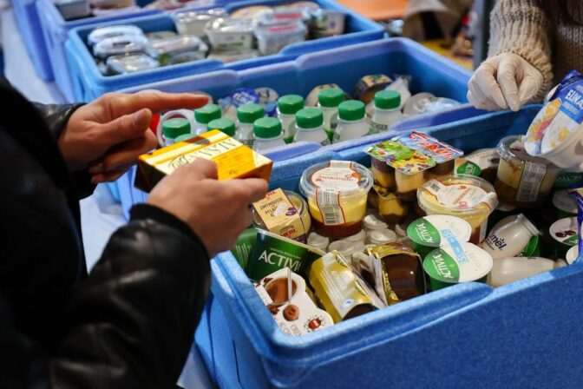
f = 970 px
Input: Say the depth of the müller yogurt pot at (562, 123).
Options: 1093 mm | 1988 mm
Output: 1093 mm
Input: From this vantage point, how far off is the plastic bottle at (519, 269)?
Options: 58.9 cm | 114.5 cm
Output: 114.5 cm
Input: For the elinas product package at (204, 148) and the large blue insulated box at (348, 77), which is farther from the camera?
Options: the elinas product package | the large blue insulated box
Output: the large blue insulated box
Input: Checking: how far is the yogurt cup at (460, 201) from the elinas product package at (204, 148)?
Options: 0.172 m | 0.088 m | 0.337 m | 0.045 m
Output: 0.337 m
